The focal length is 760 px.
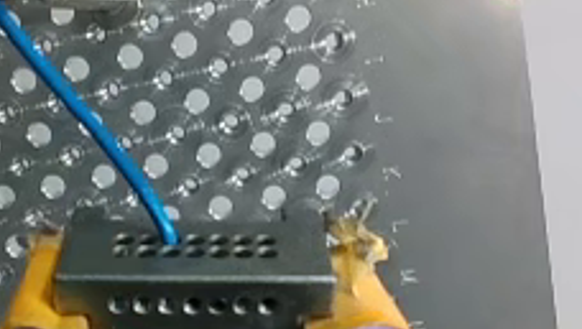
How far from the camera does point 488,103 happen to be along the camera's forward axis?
0.906 feet

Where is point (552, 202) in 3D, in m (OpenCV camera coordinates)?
(0.094, 0.015, 0.294)

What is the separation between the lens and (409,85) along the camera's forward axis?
0.899ft

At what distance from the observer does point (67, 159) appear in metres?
0.275

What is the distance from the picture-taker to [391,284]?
288 millimetres

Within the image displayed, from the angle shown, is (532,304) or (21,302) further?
(532,304)

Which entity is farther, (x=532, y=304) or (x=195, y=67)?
(x=532, y=304)

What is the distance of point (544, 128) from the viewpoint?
29.0 centimetres

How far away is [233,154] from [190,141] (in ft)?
0.054

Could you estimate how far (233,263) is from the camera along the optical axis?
117mm

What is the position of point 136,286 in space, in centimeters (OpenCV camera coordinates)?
(-2.3, 1.9, 11.3)

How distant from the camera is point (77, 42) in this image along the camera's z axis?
0.875ft

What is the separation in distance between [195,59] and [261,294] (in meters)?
0.167

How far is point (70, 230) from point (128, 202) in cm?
15.8

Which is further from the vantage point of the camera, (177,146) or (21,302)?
(177,146)

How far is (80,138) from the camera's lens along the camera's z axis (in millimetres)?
274

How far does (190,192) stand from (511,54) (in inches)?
4.71

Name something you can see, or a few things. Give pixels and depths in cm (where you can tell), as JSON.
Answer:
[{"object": "blue cable", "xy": [62, 95]}, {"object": "dark grey connector", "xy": [195, 269], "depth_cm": 11.5}]
